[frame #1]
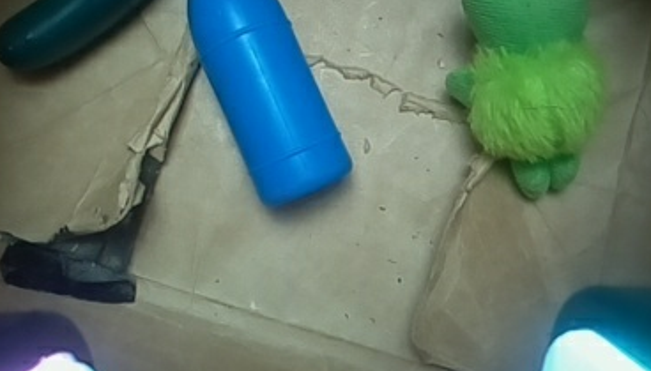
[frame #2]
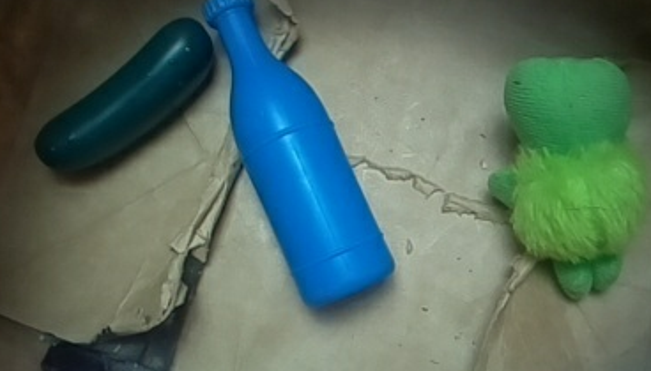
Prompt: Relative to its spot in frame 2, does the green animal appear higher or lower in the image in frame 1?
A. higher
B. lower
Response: A

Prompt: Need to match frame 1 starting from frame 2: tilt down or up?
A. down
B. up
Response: A

